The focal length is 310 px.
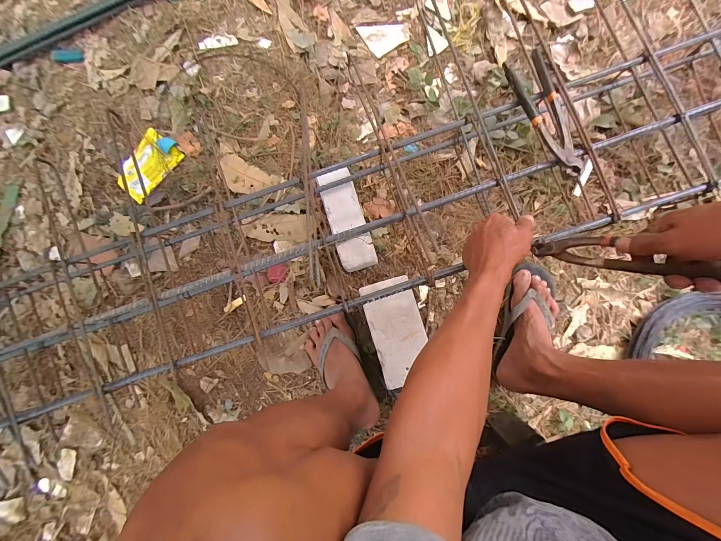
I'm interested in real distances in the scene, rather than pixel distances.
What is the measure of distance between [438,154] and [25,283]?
2.850ft

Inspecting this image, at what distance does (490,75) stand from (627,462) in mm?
681

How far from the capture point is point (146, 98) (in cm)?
63.4

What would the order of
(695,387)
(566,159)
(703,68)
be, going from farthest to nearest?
(703,68) > (566,159) > (695,387)

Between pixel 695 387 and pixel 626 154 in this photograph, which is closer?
pixel 695 387

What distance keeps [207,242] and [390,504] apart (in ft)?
1.989

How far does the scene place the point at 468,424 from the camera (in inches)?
10.84

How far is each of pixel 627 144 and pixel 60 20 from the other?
1.166m

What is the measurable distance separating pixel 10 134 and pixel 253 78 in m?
0.495

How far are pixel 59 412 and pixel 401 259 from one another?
2.567 feet

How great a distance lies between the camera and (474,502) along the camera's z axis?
343 mm

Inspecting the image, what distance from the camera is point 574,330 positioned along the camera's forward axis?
64.0 centimetres

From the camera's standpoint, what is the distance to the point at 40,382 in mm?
606

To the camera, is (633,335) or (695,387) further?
(633,335)

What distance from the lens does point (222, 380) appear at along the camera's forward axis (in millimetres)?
653

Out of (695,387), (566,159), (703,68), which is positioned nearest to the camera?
(695,387)

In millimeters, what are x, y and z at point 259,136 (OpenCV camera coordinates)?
(-215, -285, 655)

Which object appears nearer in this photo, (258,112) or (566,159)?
(566,159)

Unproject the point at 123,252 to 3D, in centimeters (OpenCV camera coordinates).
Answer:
(-50.1, -3.9, 64.9)

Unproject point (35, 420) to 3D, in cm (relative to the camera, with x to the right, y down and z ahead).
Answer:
(-64.7, 29.9, 61.2)

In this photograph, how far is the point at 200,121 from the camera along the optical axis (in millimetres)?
639

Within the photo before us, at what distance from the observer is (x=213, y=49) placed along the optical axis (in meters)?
0.637

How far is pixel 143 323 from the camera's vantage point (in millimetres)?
651
